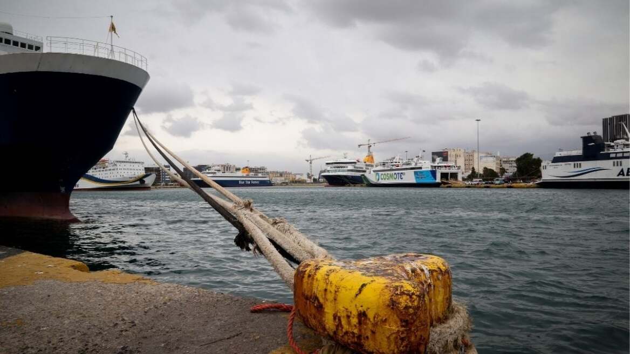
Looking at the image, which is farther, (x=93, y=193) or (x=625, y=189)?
(x=93, y=193)

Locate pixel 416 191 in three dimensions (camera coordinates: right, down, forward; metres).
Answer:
(18.08, 2.54, 62.69)

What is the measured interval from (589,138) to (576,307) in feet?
188

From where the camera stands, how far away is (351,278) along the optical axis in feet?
5.98

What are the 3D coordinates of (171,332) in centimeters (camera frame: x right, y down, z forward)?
(-110, 120, 271)

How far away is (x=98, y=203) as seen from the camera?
32500mm

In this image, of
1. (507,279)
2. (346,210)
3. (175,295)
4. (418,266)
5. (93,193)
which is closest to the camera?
(418,266)

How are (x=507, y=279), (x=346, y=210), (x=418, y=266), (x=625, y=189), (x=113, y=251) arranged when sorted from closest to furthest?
1. (x=418, y=266)
2. (x=507, y=279)
3. (x=113, y=251)
4. (x=346, y=210)
5. (x=625, y=189)

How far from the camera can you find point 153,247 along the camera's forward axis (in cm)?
962

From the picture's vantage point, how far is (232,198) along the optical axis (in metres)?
5.37

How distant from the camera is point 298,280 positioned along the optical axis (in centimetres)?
214

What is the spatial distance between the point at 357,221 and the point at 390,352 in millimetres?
15258

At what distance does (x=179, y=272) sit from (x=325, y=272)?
18.4 feet

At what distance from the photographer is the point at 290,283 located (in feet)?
9.12

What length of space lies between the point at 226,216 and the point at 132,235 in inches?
329

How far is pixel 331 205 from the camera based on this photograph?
28.6m

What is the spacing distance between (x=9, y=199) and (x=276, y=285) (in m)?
12.1

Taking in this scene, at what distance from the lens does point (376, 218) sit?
713 inches

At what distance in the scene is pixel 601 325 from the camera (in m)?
4.45

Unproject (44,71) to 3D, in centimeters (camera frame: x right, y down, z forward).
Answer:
(-781, -305, 1018)

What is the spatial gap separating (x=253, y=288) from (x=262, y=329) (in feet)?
9.63

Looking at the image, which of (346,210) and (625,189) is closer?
(346,210)

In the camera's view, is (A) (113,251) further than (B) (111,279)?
Yes
